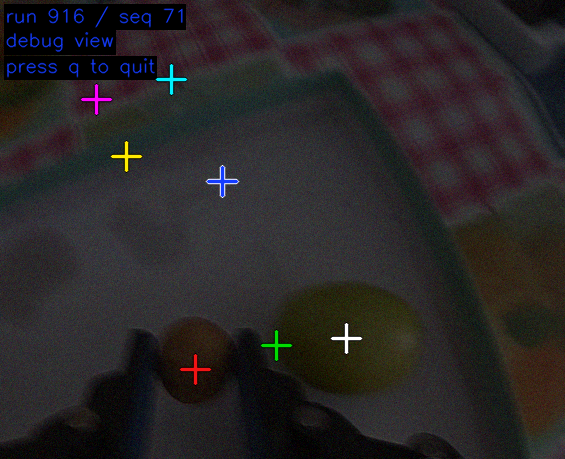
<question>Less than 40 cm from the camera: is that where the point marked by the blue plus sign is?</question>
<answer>Yes</answer>
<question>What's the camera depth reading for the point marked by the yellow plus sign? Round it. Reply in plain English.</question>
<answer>In this image, the depth of the point marked by the yellow plus sign is roughly 17 cm.</answer>
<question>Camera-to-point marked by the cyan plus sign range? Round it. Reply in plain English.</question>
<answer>From the viewpoint of this photo, the point marked by the cyan plus sign is 20 cm away.</answer>
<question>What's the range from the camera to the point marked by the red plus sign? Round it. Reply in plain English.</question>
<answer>From the lens, the point marked by the red plus sign is about 10 cm away.</answer>
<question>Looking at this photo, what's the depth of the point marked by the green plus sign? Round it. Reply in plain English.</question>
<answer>The scene depth at the point marked by the green plus sign is 13 cm.</answer>
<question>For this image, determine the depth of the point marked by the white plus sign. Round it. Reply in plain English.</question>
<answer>The point marked by the white plus sign is at a depth of 12 cm.</answer>
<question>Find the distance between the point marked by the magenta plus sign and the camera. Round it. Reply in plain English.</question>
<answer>Measured from the camera, the point marked by the magenta plus sign is 20 cm away.</answer>
